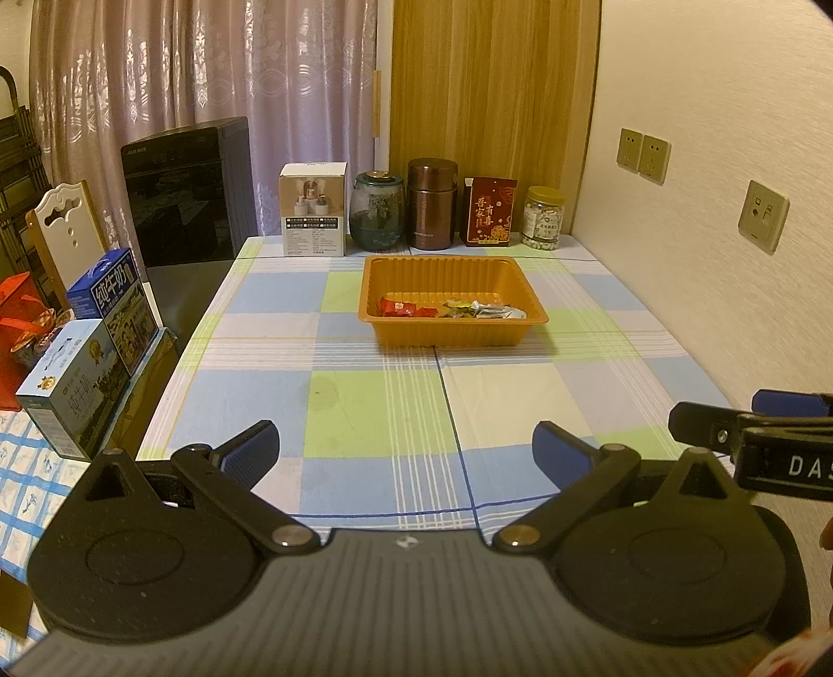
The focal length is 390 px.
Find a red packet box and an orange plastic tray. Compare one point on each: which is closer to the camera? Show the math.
Red packet box: pixel (488, 210), depth ≈ 83.6 cm
Orange plastic tray: pixel (451, 264), depth ≈ 69.1 cm
Comparison: 69.1 < 83.6
Answer: orange plastic tray
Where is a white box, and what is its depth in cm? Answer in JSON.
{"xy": [313, 216], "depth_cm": 76.0}
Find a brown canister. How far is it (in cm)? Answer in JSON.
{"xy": [431, 203], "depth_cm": 80.9}
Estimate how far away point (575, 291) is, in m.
0.74
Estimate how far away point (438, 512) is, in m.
0.36
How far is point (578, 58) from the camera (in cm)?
70.9
